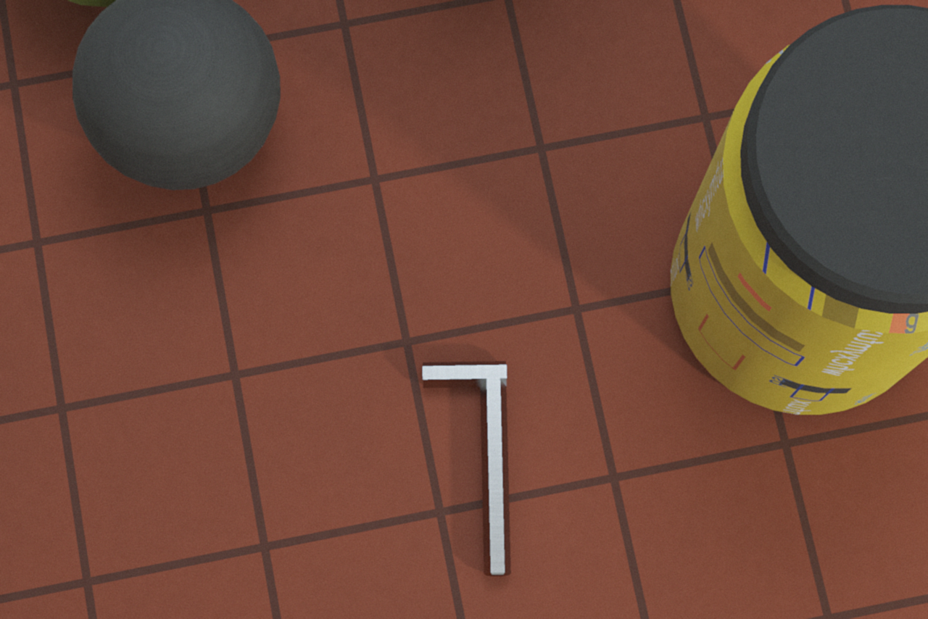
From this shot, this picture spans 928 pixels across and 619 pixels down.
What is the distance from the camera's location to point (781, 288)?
46.5cm

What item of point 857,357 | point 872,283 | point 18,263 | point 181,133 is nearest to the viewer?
point 872,283

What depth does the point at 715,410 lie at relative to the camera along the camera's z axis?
583 millimetres

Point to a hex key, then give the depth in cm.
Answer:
[491, 449], 57.2 cm

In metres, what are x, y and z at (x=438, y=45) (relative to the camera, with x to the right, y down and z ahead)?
(-0.009, -0.092, 0.613)

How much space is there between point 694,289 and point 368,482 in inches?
4.88

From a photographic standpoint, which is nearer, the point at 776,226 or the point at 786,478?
the point at 776,226

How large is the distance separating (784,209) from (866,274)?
2.6cm

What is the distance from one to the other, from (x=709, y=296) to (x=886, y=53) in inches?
3.89

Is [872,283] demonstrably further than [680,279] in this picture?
No

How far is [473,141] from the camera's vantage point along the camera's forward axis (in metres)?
0.605

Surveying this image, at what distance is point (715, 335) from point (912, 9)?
0.125 metres

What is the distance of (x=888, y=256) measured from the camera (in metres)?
0.447

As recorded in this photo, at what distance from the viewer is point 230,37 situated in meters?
0.550

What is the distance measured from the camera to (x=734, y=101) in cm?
60.9

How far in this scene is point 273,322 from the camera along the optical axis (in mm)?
589

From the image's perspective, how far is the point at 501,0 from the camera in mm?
617

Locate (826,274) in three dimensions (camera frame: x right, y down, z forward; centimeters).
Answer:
(9.2, -0.9, 44.7)
